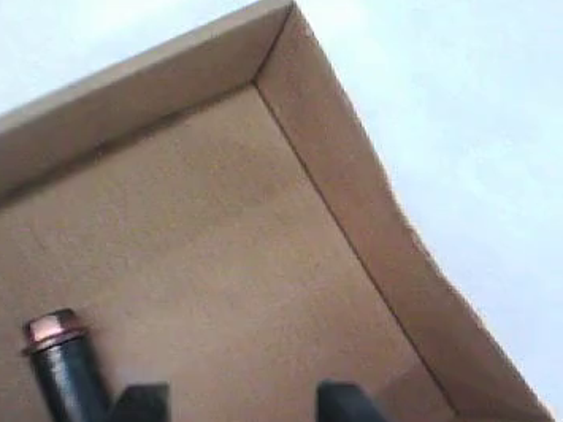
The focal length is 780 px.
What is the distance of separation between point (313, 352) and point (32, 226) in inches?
4.19

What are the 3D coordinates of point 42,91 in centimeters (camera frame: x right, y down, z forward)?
(-8.3, -4.1, 26.7)

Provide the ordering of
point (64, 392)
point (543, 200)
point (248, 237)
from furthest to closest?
point (543, 200)
point (248, 237)
point (64, 392)

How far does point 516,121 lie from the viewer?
333 millimetres

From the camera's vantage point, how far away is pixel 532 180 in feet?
1.077

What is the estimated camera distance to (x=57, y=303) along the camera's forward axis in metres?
0.251

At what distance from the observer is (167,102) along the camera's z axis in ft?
0.878

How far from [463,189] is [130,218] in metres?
0.134

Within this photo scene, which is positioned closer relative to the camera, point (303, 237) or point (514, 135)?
point (303, 237)

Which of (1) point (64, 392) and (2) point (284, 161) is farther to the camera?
(2) point (284, 161)

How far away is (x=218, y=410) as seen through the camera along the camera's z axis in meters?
0.262

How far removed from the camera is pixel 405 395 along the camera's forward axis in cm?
28.5

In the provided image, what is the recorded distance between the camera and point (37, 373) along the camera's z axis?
24.1 cm

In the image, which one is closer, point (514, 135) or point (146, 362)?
point (146, 362)

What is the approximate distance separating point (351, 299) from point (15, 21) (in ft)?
0.507

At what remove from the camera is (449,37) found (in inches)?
13.06

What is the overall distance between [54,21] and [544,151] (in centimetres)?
20.2

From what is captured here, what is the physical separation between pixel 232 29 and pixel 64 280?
0.097m

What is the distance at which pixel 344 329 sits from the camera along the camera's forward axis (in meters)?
0.284

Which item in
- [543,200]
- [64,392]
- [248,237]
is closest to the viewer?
[64,392]

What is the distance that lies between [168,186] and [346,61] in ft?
0.298

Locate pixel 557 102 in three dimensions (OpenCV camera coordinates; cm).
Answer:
(11.6, -4.6, 34.3)

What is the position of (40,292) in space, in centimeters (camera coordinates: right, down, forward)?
(-7.8, 2.7, 25.0)
